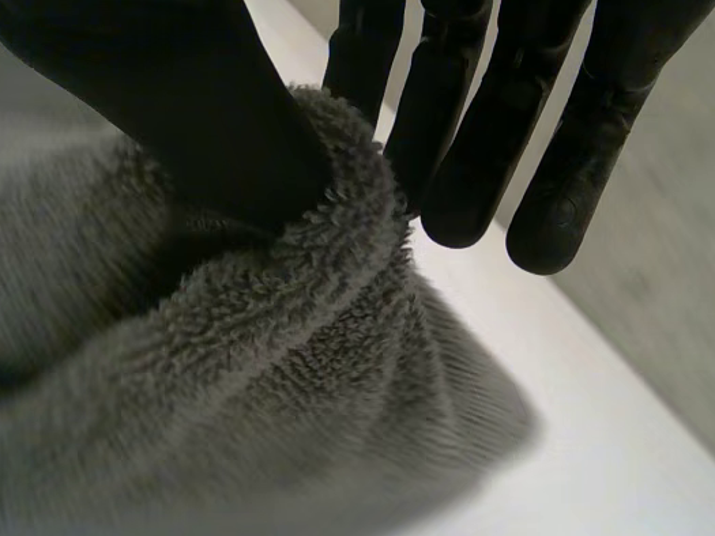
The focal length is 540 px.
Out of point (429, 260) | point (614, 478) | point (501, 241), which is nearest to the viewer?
point (614, 478)

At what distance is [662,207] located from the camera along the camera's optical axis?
0.589 m

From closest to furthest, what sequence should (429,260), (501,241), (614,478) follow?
(614,478)
(429,260)
(501,241)

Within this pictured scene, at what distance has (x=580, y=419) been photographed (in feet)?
1.383

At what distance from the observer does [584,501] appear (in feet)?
1.075

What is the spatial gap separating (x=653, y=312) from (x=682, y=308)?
0.031m

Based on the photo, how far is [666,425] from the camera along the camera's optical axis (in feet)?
1.816

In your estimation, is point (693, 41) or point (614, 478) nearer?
point (614, 478)

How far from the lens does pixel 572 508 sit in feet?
1.025

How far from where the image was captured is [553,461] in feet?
1.120

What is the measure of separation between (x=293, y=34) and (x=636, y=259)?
0.557 meters

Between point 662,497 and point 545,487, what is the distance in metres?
0.167

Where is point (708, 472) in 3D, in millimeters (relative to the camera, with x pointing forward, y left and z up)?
(533, -359, -210)

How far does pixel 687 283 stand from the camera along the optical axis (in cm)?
57.9

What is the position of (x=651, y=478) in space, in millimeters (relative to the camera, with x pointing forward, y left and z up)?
(420, -236, -169)

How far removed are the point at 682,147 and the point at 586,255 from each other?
0.158m

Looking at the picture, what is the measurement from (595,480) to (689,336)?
31.5cm

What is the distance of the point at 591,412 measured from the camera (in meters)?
0.446

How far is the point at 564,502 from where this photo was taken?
0.312 metres

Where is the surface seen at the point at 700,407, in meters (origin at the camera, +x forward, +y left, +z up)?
(0.579, -0.381, -0.155)

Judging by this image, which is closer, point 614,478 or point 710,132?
point 614,478

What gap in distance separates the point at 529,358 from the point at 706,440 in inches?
11.67
